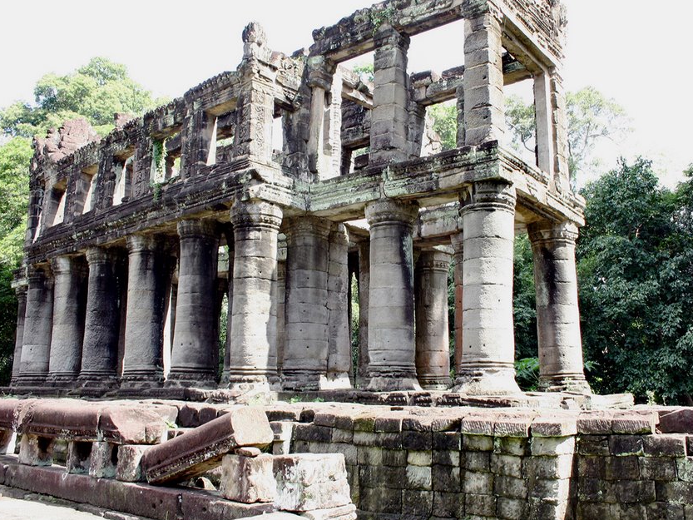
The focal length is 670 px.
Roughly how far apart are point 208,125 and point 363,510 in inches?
448

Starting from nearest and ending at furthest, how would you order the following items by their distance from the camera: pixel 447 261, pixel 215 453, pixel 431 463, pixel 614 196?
pixel 215 453
pixel 431 463
pixel 447 261
pixel 614 196

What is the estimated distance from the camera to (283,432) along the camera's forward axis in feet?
25.5

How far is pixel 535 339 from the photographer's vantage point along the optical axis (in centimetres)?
2214

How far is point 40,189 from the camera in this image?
2367 centimetres

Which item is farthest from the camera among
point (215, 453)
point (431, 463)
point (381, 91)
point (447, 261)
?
point (447, 261)

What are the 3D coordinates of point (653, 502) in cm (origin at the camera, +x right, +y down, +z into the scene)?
(294, 232, 627)

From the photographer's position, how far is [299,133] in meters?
15.1

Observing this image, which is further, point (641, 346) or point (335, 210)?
point (641, 346)

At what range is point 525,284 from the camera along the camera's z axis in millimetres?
22400

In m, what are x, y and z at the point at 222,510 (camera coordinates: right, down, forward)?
(-1.04, 2.11, 5.69)

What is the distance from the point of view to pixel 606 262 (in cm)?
2089

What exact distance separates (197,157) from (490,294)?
8.58 m

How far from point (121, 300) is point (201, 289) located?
532 cm

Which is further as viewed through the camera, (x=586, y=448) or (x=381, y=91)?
(x=381, y=91)

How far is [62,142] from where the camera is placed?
2375 centimetres

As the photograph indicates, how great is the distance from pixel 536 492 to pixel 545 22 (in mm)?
10812

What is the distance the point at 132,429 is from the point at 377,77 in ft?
28.8

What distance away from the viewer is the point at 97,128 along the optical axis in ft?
109

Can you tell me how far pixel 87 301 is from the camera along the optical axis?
63.1 feet

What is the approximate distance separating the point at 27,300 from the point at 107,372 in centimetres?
554

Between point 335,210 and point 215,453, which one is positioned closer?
point 215,453

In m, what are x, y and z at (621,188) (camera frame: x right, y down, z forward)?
(9.02, -2.35, 21.51)
